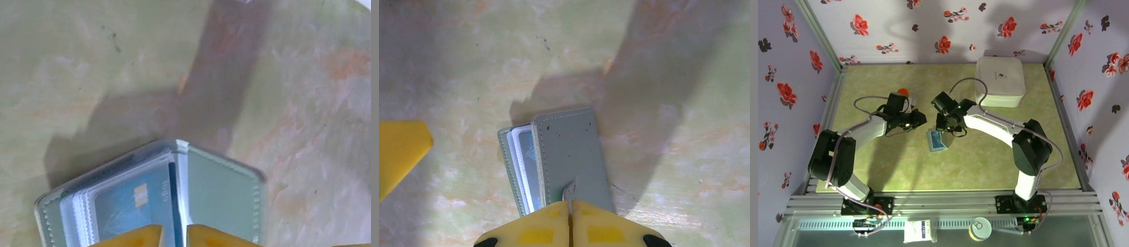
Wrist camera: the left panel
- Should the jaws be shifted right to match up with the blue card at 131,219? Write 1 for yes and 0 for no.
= 0
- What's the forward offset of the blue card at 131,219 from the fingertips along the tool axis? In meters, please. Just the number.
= 0.055
